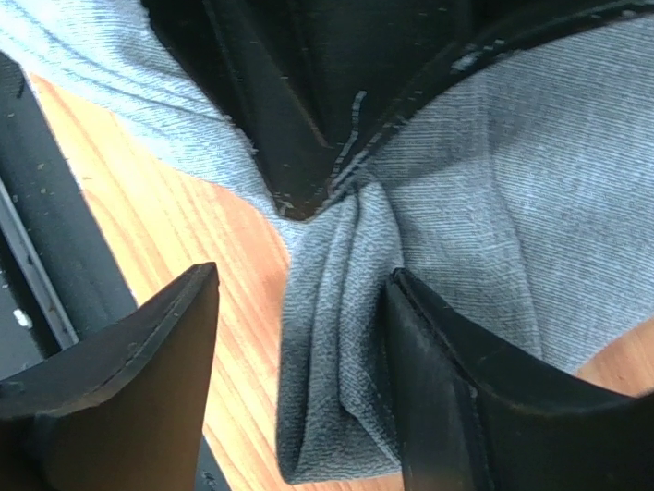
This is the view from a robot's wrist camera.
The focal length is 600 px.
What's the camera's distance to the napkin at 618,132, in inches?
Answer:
About 6 in from the camera.
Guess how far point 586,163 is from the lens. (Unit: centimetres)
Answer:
It's about 16 cm away.
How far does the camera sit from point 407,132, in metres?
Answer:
Looks like 0.17 m.
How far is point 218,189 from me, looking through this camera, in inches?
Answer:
About 7 in.
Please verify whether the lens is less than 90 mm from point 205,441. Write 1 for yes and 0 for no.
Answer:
0
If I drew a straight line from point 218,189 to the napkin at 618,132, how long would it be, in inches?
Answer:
Close to 5 in.
